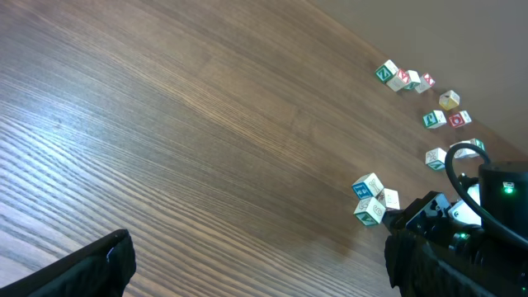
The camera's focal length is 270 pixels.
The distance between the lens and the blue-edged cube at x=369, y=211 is 0.389 m.
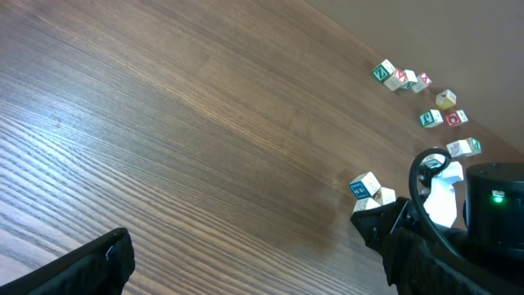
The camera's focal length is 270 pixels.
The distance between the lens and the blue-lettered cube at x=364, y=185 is 0.404 m.
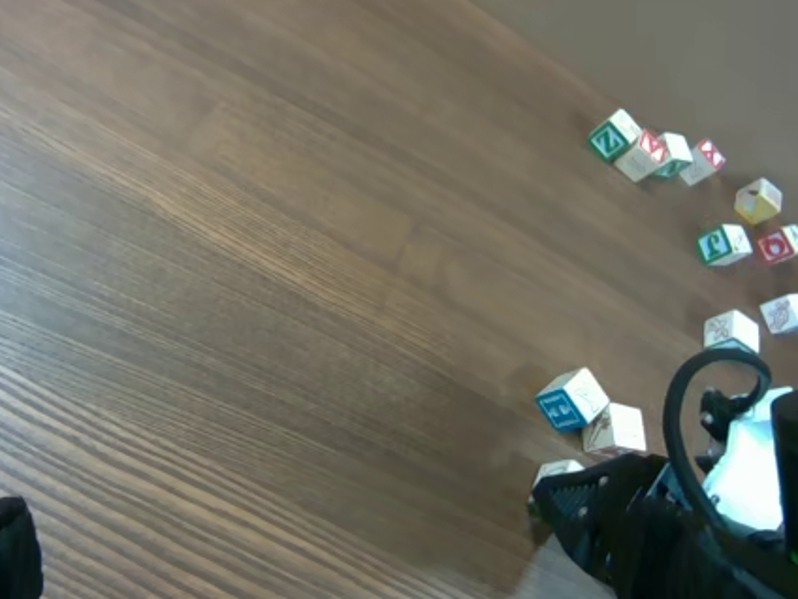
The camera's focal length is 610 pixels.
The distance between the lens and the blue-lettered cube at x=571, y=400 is 0.404 m.
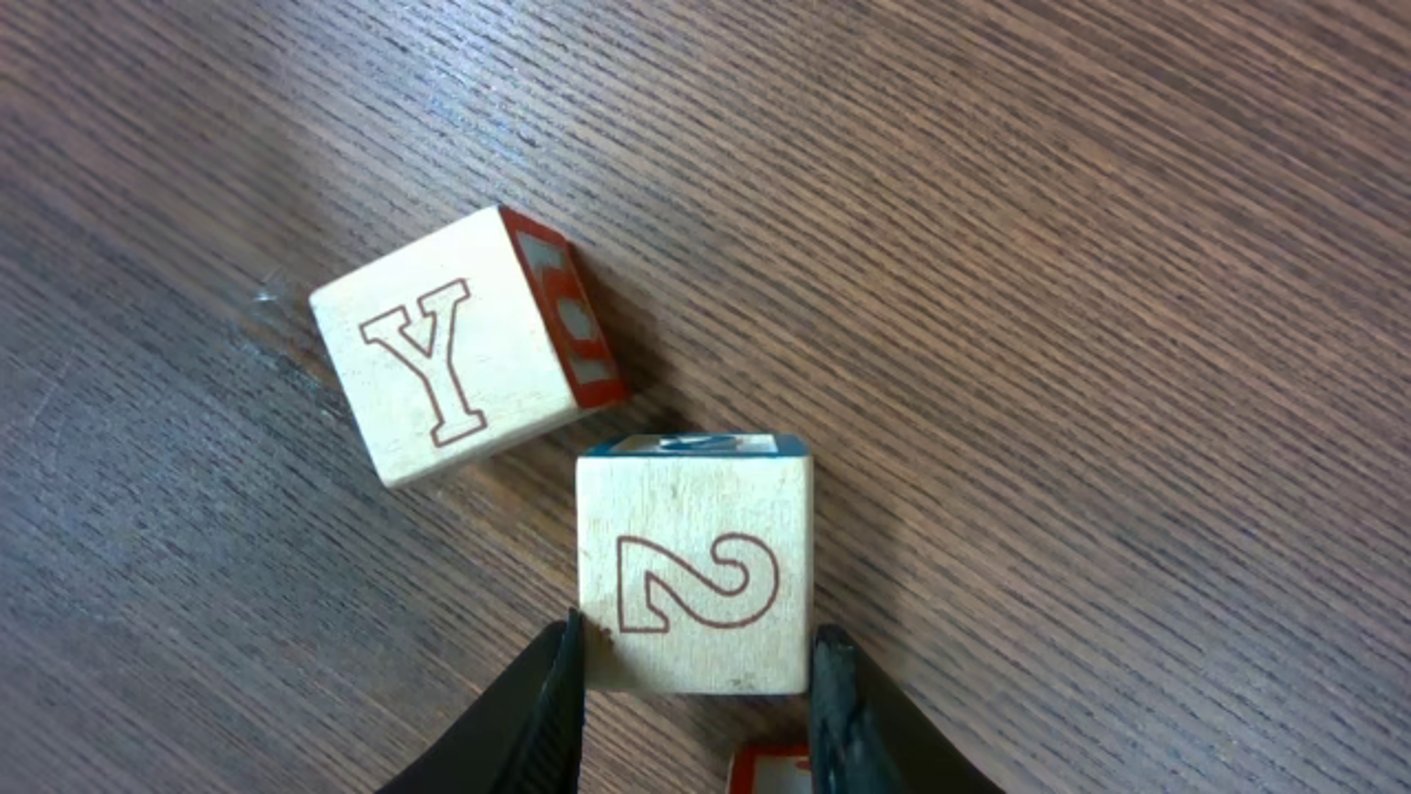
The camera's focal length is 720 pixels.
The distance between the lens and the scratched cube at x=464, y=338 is 0.094 m.
